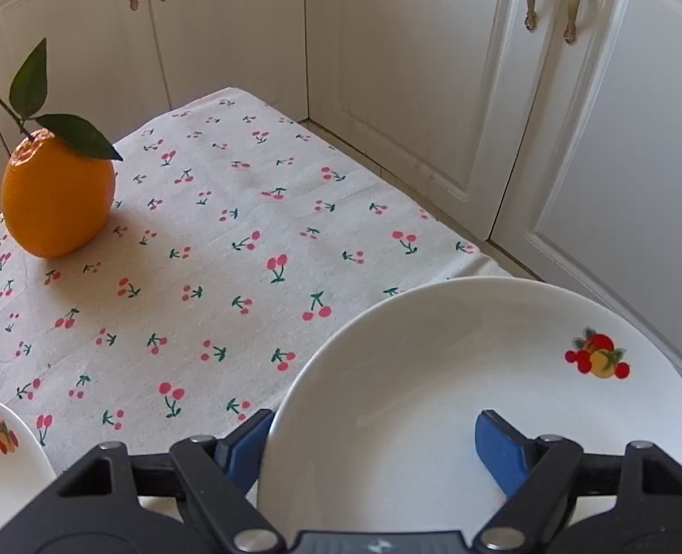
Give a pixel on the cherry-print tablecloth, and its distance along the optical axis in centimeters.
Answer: (203, 276), 22.0cm
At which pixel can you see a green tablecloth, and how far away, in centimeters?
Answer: This photo doesn't show any green tablecloth.
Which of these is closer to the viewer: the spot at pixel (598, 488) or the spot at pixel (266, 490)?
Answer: The spot at pixel (598, 488).
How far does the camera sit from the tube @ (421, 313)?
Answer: I don't see a tube.
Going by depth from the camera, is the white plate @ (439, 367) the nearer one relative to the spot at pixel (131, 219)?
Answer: Yes.
